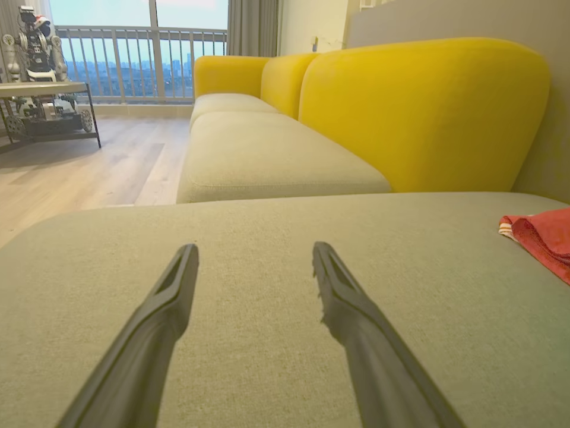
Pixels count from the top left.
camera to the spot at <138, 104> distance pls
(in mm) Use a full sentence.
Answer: The camera sees the spot at <138, 104> at a depth of 3153 mm.
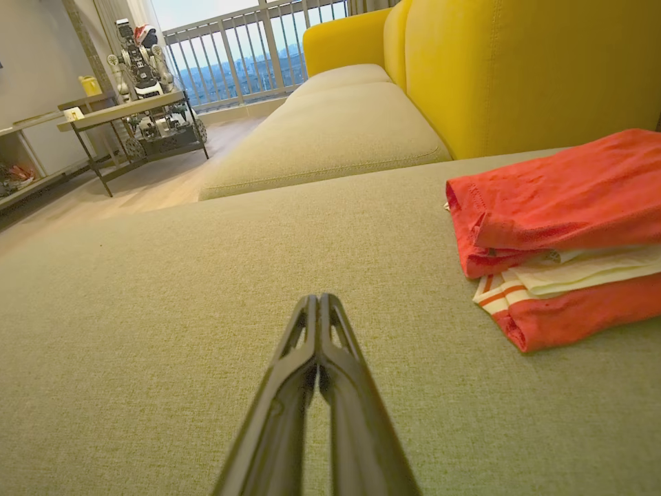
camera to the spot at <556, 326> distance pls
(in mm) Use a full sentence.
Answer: The camera sees the spot at <556, 326> at a depth of 202 mm.
